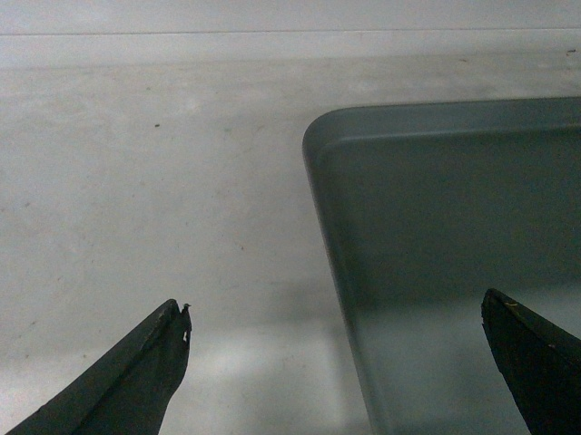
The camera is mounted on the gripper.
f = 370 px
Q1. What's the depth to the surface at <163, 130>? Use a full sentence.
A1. The image puts the surface at <163, 130> at a depth of 23.3 centimeters.

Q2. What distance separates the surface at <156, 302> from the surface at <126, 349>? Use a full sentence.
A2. Measured in 3D, the distance from the surface at <156, 302> to the surface at <126, 349> is 7.7 centimeters.

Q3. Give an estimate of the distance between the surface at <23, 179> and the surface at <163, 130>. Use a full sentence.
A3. The segment joining the surface at <23, 179> and the surface at <163, 130> has a length of 8.3 centimeters.

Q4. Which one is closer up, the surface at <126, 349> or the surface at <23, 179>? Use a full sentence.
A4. Of the surface at <126, 349> and the surface at <23, 179>, the lower depth value goes to the surface at <126, 349>.

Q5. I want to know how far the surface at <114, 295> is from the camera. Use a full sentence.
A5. From the look of it, the surface at <114, 295> is 15.3 centimeters from the camera.

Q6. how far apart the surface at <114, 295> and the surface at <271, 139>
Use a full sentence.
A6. The direct distance between the surface at <114, 295> and the surface at <271, 139> works out to 12.6 centimeters.

